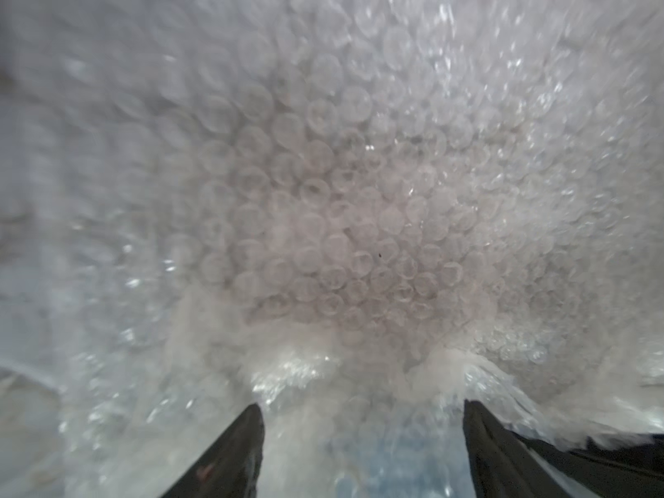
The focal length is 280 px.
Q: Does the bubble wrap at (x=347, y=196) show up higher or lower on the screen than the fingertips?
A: Higher
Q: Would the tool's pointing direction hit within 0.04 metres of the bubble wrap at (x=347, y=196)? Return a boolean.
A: False
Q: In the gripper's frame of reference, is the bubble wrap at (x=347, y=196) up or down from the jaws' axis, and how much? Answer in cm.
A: Up by 6.2 centimetres
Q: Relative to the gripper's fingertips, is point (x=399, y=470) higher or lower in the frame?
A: Lower
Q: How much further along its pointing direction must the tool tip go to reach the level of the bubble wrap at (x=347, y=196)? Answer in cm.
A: 2.7 centimetres
